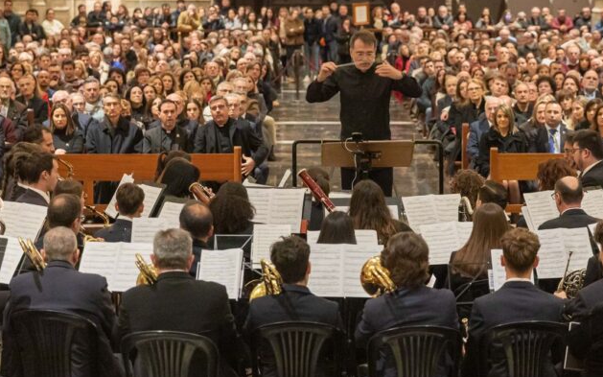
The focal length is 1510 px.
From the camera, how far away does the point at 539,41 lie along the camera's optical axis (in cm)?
2742

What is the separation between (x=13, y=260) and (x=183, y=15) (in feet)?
83.7

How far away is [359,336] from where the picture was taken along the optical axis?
25.8ft

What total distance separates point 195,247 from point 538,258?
2053mm

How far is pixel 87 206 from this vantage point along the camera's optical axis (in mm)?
12512

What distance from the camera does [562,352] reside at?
790 centimetres

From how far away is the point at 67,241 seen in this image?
27.3 ft

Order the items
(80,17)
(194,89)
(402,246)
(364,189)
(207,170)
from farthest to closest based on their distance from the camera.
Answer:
(80,17)
(194,89)
(207,170)
(364,189)
(402,246)

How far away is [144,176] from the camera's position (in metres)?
13.5

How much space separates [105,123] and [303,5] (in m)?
25.8

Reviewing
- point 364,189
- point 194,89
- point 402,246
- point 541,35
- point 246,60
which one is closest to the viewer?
point 402,246

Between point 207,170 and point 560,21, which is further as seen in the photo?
point 560,21

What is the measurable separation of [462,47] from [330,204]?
48.1ft

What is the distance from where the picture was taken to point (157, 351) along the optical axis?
7.64 m

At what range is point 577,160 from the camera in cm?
1169

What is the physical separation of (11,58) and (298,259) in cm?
1550

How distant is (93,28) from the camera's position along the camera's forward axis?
3252cm

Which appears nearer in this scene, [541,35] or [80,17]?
[541,35]

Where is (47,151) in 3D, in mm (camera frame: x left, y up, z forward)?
(1948, 288, 11706)

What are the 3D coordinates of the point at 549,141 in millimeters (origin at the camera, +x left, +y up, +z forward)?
(-2306, 436, 13993)

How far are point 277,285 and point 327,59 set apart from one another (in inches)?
991

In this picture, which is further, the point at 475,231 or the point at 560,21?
the point at 560,21

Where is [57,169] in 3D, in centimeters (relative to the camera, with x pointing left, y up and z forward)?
(181, 14, 1128)
